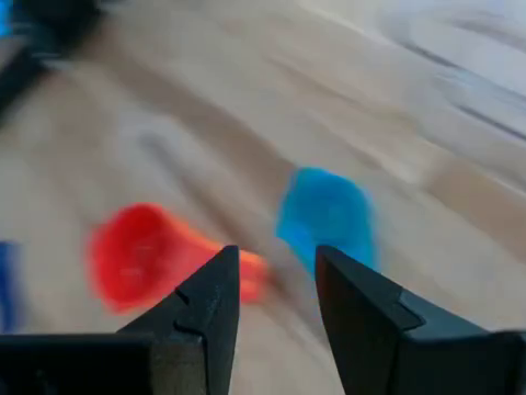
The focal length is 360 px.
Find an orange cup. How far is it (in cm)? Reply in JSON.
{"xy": [149, 251], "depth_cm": 31.1}
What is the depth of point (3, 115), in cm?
49.4
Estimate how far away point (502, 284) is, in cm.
22.7
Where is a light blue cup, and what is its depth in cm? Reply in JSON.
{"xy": [324, 218], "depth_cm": 26.9}
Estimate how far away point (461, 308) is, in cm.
23.1
